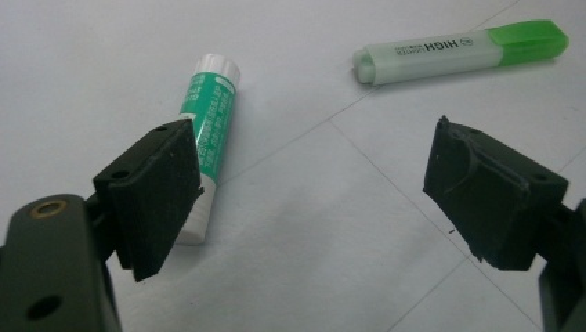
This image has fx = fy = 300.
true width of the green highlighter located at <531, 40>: 2.1 cm
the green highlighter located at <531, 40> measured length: 12.2 cm
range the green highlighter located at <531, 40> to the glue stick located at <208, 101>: 18.2 cm
